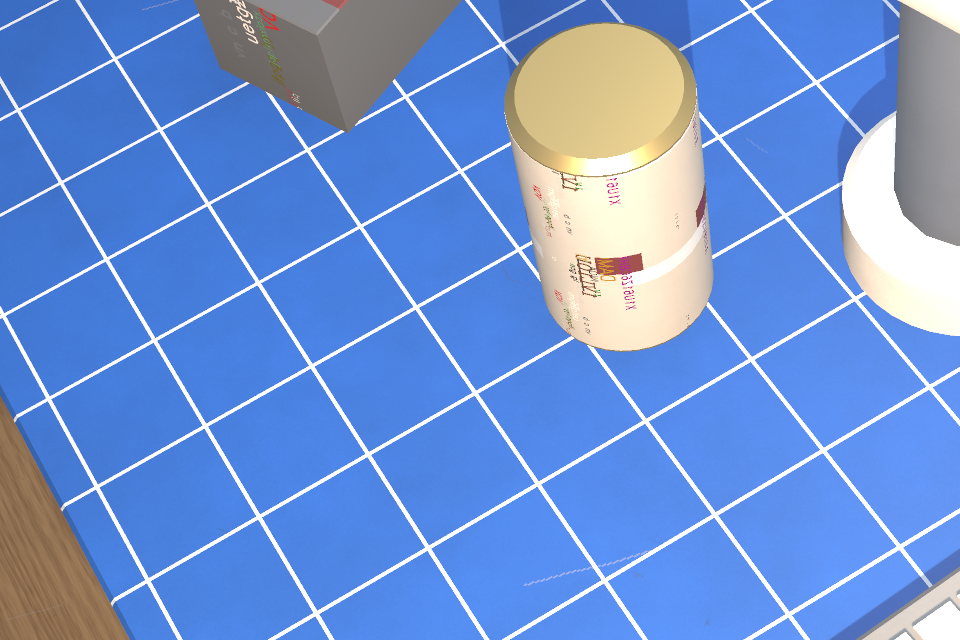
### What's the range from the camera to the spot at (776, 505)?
roughly 783 mm

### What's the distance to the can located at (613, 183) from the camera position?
roughly 729 mm

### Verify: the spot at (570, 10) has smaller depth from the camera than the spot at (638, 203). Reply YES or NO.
NO

